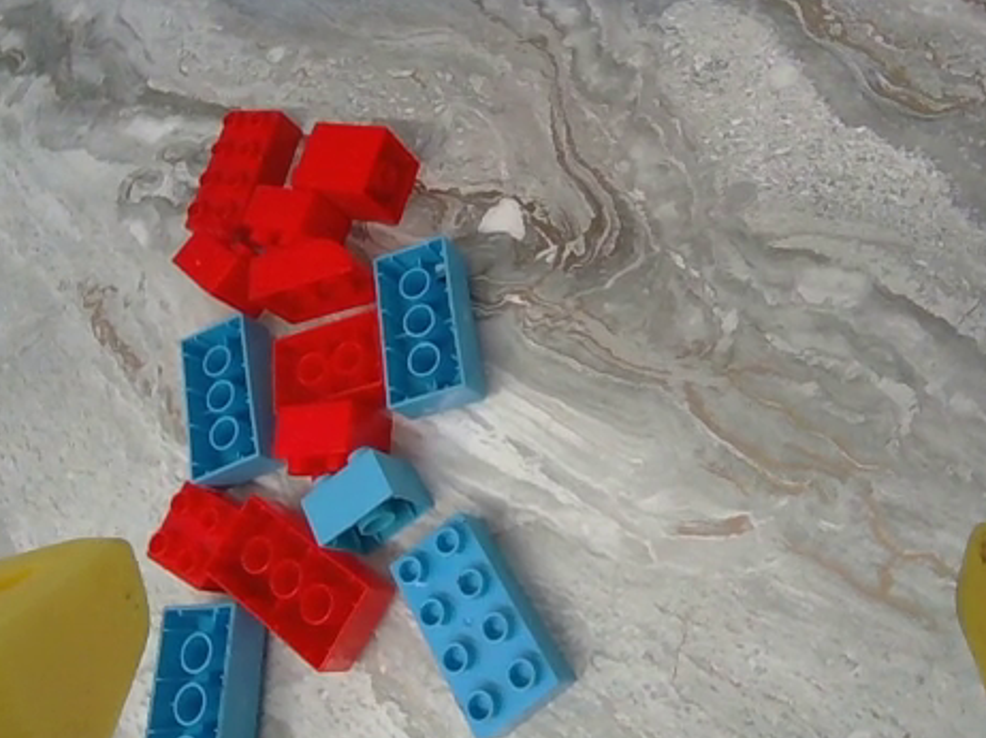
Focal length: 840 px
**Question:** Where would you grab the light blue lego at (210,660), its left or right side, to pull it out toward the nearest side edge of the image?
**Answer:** left

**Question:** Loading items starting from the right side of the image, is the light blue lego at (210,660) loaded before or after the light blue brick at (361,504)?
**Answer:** after

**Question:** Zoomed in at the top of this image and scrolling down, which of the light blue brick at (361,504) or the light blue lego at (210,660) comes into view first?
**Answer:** the light blue brick

